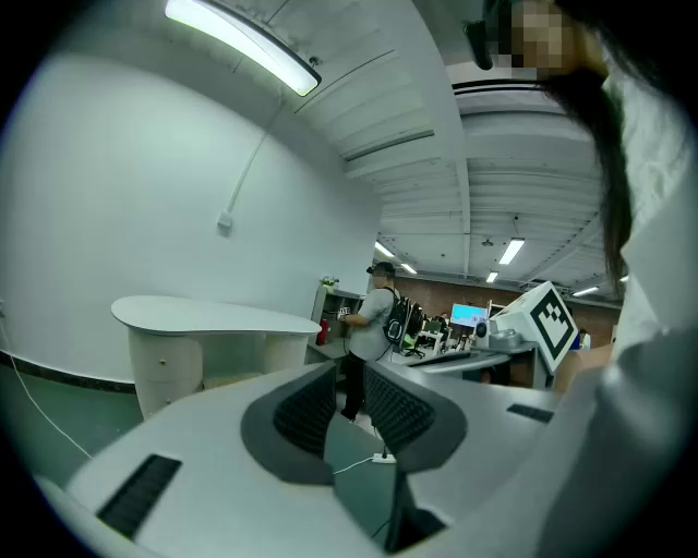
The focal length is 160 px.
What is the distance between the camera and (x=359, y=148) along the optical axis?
158.2cm

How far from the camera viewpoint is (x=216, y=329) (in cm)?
56.0

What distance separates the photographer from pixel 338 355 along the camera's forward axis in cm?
141.5

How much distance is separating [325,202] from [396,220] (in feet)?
6.193

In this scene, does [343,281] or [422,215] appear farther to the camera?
[422,215]

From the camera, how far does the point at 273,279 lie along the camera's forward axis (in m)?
1.285

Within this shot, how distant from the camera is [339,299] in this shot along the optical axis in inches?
72.89

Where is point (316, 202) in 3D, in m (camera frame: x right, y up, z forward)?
(-0.332, 0.765, 1.539)

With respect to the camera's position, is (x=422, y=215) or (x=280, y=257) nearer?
(x=280, y=257)

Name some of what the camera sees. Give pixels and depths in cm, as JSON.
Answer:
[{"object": "lit screen", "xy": [471, 317], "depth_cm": 433.6}]

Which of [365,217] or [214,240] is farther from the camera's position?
[365,217]

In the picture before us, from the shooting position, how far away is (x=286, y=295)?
1396 mm

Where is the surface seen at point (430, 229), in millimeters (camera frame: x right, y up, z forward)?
(1589, 979, 3010)

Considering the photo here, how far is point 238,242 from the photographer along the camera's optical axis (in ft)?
3.404

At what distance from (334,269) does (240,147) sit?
144.1 centimetres

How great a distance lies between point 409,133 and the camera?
1.225 m

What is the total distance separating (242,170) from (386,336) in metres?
1.710

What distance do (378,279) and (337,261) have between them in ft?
1.870
